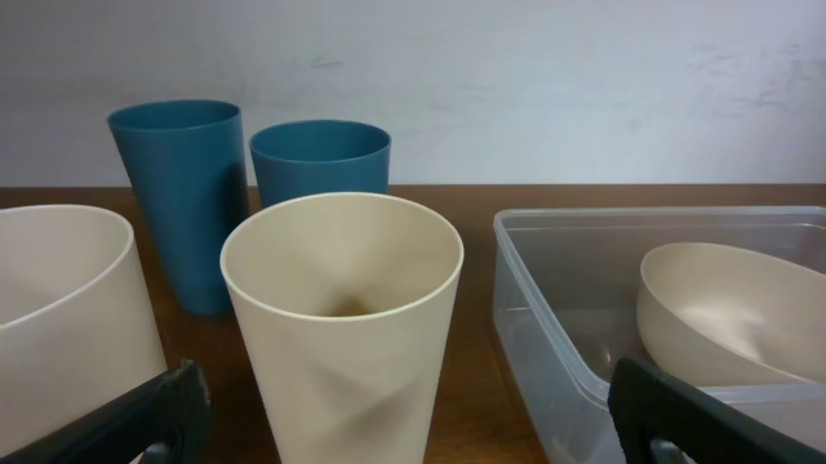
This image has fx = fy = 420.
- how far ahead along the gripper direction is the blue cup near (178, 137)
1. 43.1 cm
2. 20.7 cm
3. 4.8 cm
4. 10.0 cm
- 2
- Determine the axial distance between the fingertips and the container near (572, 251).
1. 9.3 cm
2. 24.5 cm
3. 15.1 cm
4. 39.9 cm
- 2
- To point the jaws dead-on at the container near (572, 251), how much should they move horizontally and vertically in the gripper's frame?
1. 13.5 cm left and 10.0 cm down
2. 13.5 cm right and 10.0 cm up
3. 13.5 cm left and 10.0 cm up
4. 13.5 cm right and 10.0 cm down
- 4
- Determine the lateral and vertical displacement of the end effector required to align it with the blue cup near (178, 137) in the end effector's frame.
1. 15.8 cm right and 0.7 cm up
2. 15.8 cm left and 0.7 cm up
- 2
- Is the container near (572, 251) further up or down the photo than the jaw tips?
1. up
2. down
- 1
